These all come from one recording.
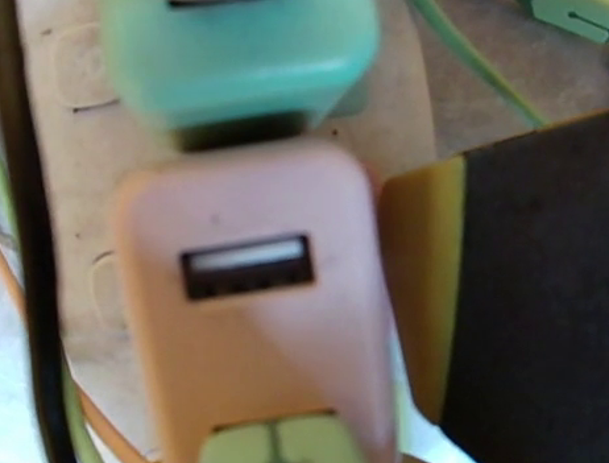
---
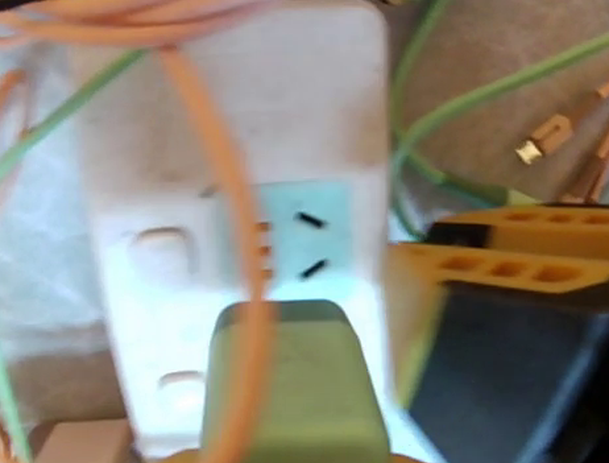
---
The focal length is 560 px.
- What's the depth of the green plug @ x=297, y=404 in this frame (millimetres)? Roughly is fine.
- ~75 millimetres
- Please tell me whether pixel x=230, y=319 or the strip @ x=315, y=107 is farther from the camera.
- The strip @ x=315, y=107
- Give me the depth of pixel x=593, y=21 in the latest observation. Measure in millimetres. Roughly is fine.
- ~164 millimetres
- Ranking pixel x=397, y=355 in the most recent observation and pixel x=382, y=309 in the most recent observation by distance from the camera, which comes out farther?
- Pixel x=382, y=309 in the most recent observation
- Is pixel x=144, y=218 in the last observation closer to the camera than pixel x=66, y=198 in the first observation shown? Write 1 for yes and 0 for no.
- 0
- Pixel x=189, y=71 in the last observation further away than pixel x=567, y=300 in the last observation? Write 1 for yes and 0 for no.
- 1
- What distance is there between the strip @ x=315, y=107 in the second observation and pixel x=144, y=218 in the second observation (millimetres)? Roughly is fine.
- ~51 millimetres
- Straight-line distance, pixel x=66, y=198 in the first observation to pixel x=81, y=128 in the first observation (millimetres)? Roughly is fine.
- ~15 millimetres
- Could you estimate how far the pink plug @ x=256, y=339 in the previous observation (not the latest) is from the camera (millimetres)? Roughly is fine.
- ~61 millimetres
